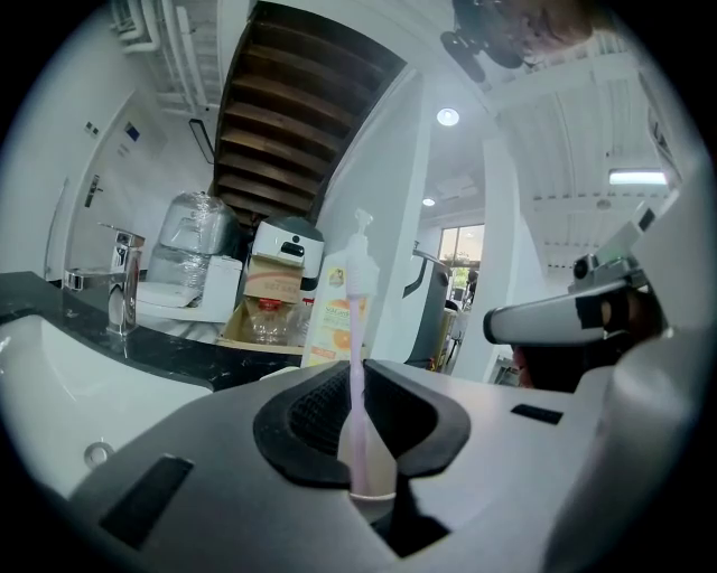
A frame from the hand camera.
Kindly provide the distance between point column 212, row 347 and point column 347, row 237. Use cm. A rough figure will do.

about 109 cm

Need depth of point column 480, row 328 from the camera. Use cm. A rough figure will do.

about 104 cm

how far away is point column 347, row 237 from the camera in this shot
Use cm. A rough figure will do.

about 121 cm

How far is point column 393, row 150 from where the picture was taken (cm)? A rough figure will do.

about 89 cm

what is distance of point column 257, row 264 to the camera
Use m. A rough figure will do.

about 0.85 m

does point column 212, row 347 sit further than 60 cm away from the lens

no

